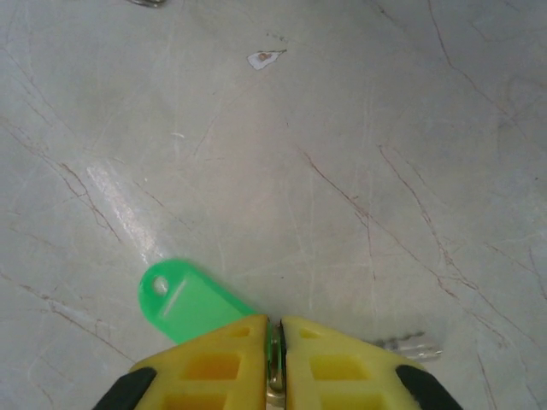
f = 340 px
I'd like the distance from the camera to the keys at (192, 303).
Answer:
roughly 10.1 cm
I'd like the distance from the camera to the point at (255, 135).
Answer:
roughly 10.2 cm
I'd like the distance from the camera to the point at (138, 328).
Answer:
roughly 10.4 cm
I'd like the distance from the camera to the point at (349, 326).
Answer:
roughly 9.8 cm
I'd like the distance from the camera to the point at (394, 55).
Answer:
roughly 9.9 cm
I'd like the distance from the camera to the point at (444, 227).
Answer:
roughly 9.6 cm
